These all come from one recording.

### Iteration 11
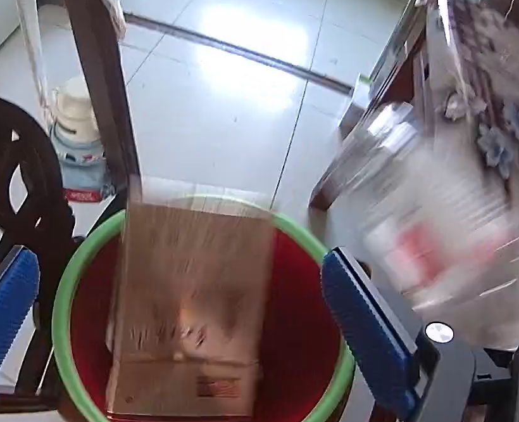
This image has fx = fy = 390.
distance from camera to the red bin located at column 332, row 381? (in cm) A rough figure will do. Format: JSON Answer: {"value_cm": 29}

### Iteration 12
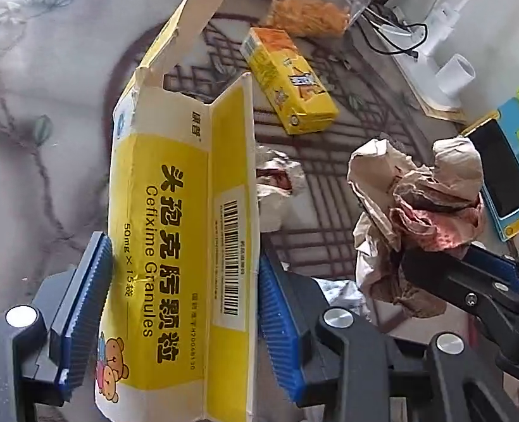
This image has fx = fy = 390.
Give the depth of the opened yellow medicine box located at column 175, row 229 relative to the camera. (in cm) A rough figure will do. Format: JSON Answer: {"value_cm": 12}
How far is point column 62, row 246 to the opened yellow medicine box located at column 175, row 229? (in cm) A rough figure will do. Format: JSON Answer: {"value_cm": 17}
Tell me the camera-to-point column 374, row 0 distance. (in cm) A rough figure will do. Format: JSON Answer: {"value_cm": 78}
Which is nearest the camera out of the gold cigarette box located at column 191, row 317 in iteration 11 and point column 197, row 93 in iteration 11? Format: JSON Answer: {"value": "gold cigarette box located at column 191, row 317 in iteration 11"}
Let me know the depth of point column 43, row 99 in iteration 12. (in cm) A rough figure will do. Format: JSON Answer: {"value_cm": 29}
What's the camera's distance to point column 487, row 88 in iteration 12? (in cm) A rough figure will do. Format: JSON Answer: {"value_cm": 64}
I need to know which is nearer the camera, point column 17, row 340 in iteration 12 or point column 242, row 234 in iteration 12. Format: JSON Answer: {"value": "point column 17, row 340 in iteration 12"}
